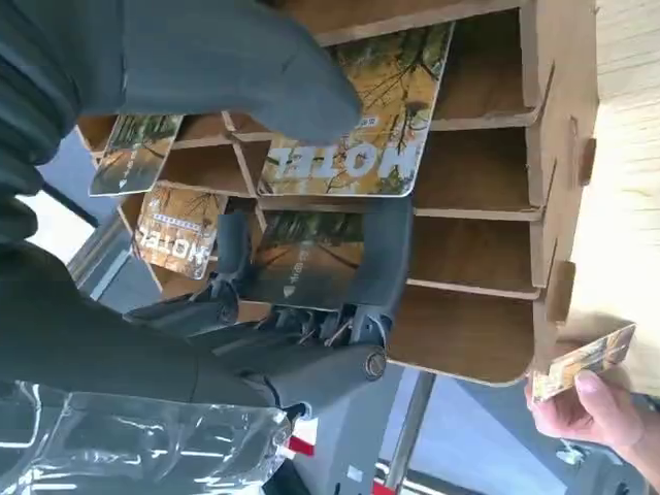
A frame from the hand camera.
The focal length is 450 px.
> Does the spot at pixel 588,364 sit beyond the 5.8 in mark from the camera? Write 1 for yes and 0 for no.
1
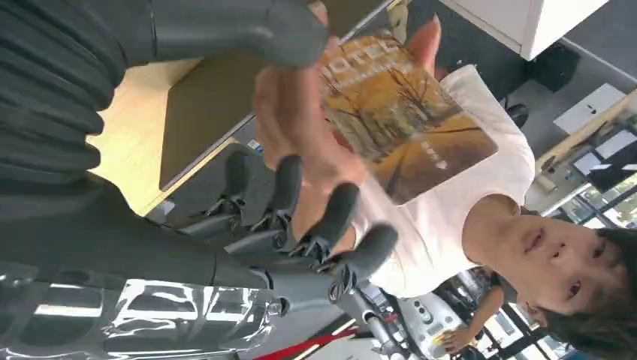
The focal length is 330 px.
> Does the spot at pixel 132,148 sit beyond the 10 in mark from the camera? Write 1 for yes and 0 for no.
1
